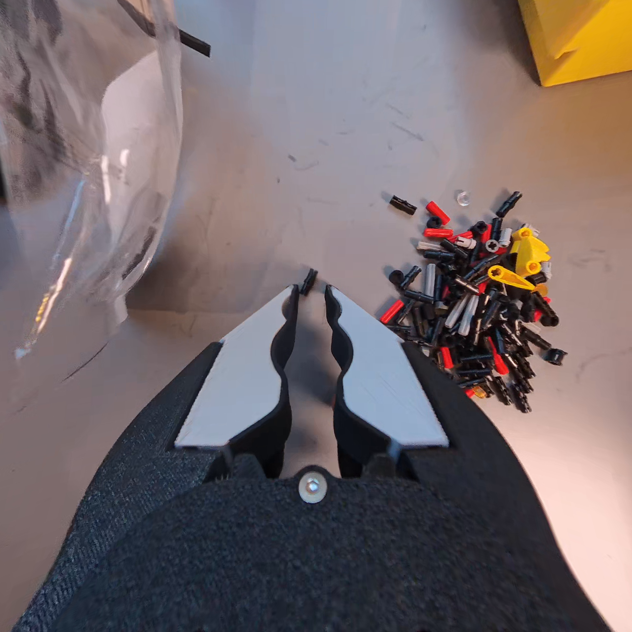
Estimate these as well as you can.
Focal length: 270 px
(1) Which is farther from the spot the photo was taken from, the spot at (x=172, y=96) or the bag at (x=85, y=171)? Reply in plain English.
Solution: From the camera's viewpoint, the farther of the spot at (x=172, y=96) and the bag at (x=85, y=171) is the spot at (x=172, y=96).
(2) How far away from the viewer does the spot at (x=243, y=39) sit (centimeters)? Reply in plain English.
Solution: The spot at (x=243, y=39) sits 17 centimeters from the camera.
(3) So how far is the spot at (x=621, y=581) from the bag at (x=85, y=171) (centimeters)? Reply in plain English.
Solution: The spot at (x=621, y=581) and the bag at (x=85, y=171) sit about 30 centimeters from each other.
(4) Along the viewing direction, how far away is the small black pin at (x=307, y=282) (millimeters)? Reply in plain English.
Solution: In camera coordinates, the small black pin at (x=307, y=282) has a depth of 151 millimeters.
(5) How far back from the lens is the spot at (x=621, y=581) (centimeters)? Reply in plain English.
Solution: The z-distance from the camera to the spot at (x=621, y=581) is 14 centimeters.
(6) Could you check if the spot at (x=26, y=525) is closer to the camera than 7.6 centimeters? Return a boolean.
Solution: False
